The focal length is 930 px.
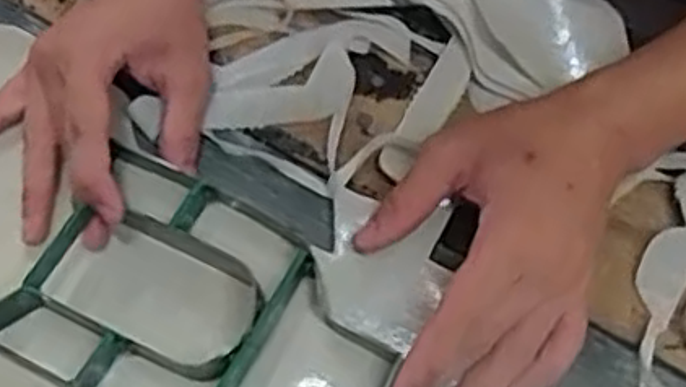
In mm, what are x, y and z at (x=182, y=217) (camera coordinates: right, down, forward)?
(-75, 11, 442)

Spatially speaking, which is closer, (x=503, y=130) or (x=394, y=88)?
(x=503, y=130)

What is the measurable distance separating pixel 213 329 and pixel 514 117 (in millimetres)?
173

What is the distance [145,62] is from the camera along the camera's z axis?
46.7cm

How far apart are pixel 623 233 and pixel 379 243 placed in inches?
4.91

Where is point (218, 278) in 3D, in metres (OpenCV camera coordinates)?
(-0.060, 0.041, 0.457)

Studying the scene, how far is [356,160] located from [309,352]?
10.7 centimetres

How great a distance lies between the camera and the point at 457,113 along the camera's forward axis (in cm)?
50.4

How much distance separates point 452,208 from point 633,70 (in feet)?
0.357

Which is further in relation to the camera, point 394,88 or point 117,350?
point 394,88

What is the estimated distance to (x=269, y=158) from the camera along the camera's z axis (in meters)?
0.488

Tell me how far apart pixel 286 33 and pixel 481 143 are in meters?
0.152

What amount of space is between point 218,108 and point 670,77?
0.235 m

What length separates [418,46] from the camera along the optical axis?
0.520 metres

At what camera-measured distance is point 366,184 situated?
48.7 centimetres

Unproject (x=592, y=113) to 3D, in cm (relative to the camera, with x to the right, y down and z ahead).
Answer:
(11.6, -3.7, 42.7)

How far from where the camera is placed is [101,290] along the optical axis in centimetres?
46.1

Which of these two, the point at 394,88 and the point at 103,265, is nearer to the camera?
the point at 103,265

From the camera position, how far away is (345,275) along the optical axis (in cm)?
45.7

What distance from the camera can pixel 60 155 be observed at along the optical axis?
0.477 m

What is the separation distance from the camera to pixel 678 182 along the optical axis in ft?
1.522
